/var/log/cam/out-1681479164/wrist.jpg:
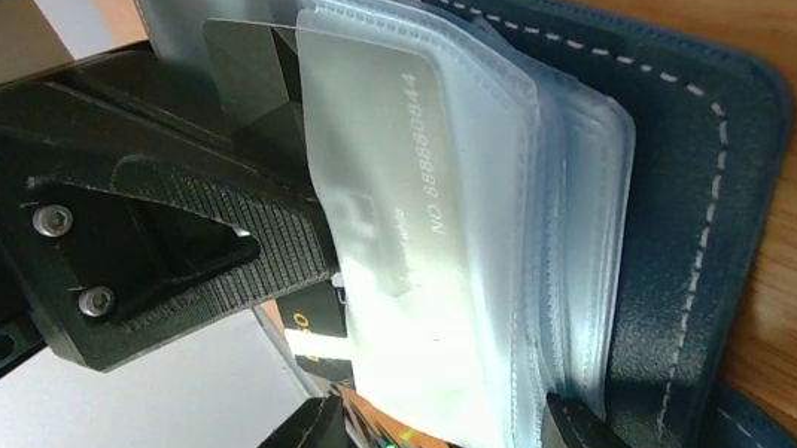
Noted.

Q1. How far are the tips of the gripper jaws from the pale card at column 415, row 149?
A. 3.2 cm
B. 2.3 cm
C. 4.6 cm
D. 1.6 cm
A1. C.

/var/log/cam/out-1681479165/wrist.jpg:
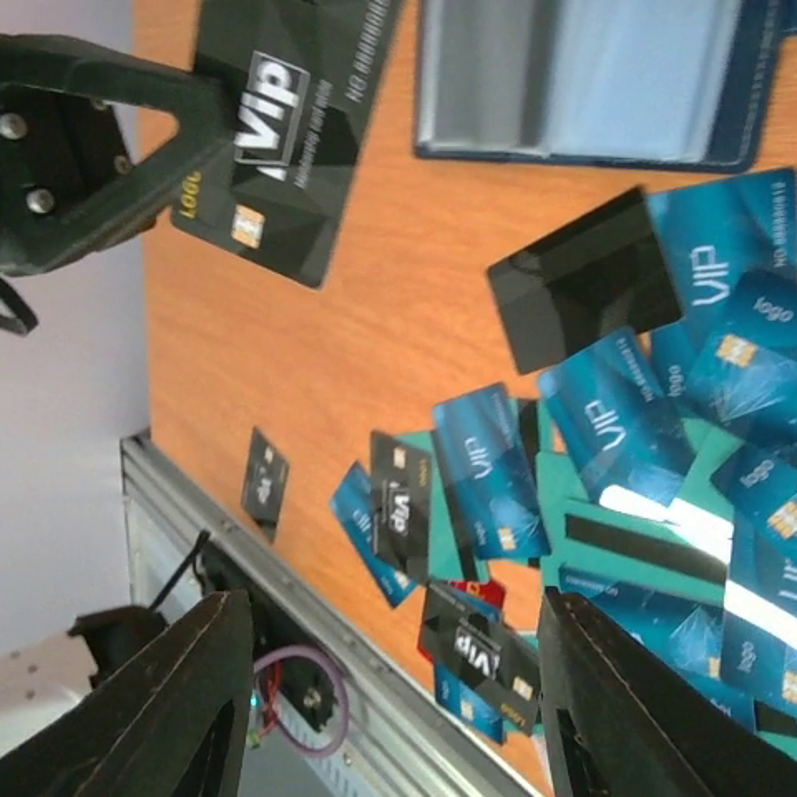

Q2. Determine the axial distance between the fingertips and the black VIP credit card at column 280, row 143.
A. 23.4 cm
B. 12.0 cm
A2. B.

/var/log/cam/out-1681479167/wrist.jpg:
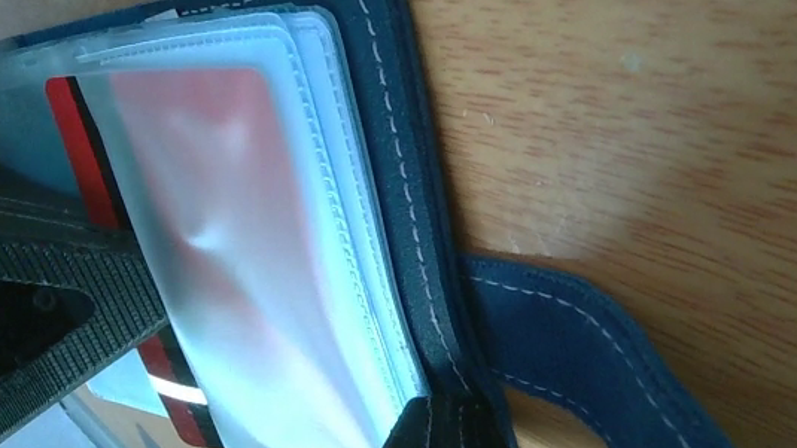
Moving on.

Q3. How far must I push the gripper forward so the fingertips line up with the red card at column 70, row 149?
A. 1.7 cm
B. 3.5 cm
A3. B.

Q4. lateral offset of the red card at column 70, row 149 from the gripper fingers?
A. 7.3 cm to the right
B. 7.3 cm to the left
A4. B.

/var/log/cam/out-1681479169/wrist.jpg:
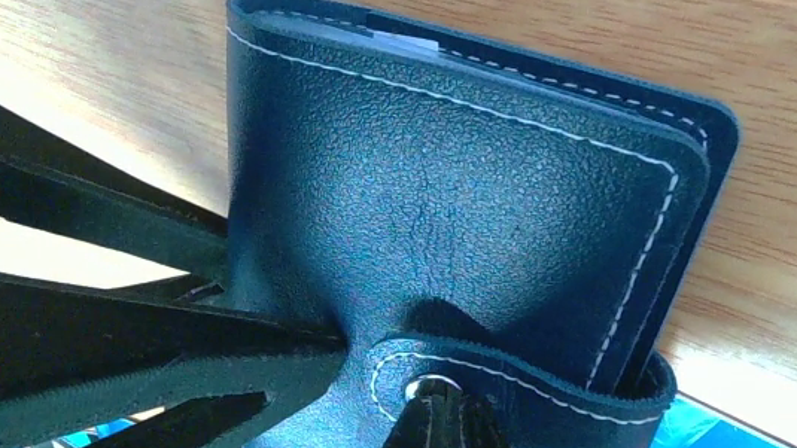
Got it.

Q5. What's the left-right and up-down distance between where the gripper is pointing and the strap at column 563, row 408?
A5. 1.7 cm to the right / 1.0 cm up

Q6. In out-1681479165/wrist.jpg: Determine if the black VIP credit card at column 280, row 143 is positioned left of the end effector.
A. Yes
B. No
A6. A.

